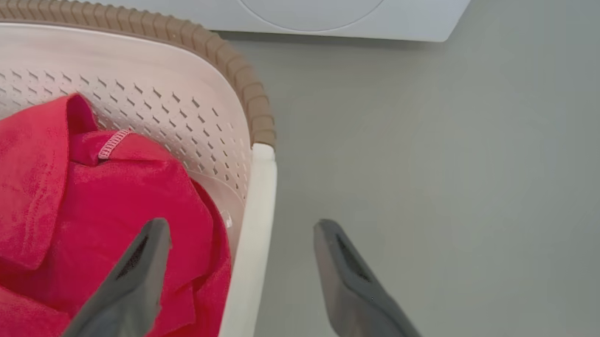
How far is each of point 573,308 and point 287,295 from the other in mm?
216

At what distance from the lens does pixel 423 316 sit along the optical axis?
0.289m

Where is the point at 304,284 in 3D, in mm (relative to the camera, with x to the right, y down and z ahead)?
(3, 92, 286)

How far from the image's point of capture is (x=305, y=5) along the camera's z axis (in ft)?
1.017

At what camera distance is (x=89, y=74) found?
0.211 metres

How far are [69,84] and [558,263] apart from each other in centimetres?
38.5

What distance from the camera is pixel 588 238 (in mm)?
319

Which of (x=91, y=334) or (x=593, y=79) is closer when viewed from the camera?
(x=91, y=334)

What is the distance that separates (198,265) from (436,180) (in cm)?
21.6

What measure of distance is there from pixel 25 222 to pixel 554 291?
379 mm

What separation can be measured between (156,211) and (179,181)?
2.5 centimetres

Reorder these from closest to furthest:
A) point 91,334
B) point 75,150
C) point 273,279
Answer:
point 91,334
point 75,150
point 273,279

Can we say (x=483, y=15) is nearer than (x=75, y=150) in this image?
No

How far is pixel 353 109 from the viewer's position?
0.348 metres

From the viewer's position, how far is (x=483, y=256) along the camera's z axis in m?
0.310

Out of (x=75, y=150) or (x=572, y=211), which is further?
(x=572, y=211)

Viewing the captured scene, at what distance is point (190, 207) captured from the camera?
0.227 metres

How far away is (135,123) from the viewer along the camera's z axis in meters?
0.234

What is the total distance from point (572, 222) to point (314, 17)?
0.269 meters

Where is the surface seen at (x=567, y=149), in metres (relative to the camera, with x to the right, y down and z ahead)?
(0.225, -0.015, 0.347)

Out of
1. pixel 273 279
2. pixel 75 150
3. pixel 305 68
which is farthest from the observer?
pixel 305 68

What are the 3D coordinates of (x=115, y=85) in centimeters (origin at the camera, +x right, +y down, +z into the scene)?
(-11.5, -5.3, 21.4)

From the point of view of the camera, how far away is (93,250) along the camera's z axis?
7.89 inches
